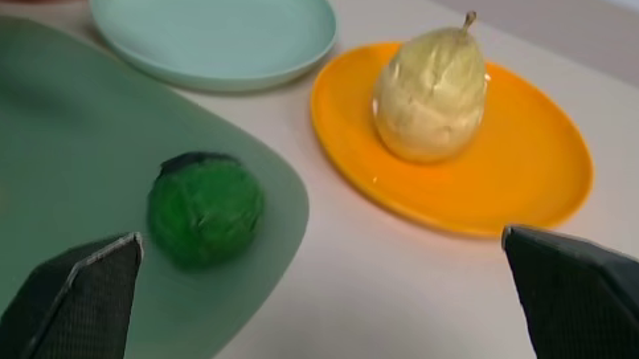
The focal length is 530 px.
need width of the pear located at (431, 88)
Roughly is fine. Spell it out.
seven centimetres
How far does the pear located at (431, 88) lie from the point of view of this shot? Roughly is fine. Spell it out.
thirty centimetres
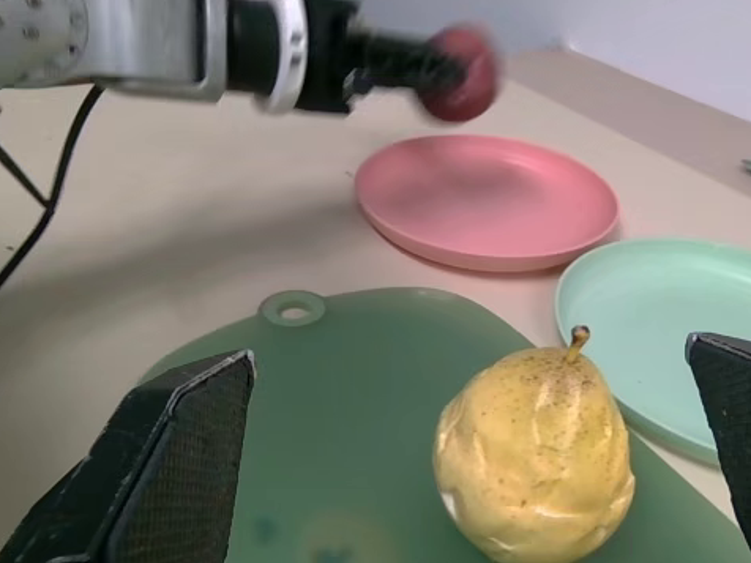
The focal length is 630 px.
How far does the pear located at (535, 480) lie from the point of view of this shot? Roughly is fine. Spell it out.
twenty centimetres
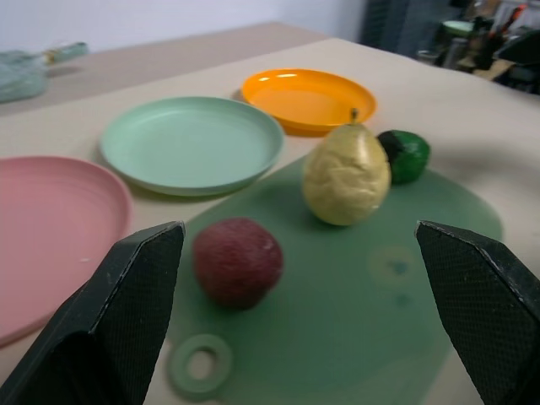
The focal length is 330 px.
How far does the pear located at (346, 183) lie from the point of view of this shot? Roughly is fine. Spell it out.
twenty-five centimetres
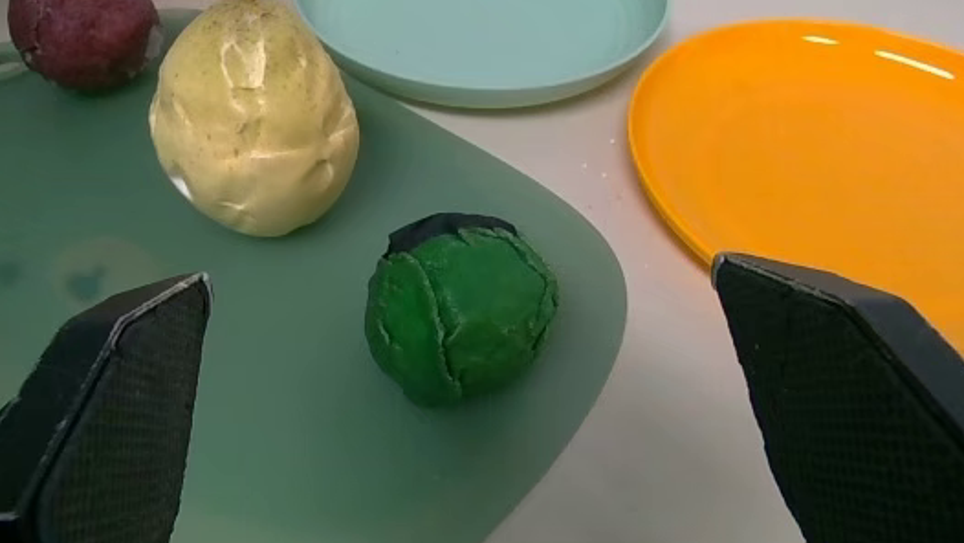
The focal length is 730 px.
How far does the pear located at (253, 123) lie from the point of view of this shot? Roughly is fine. Spell it out.
twenty-three centimetres
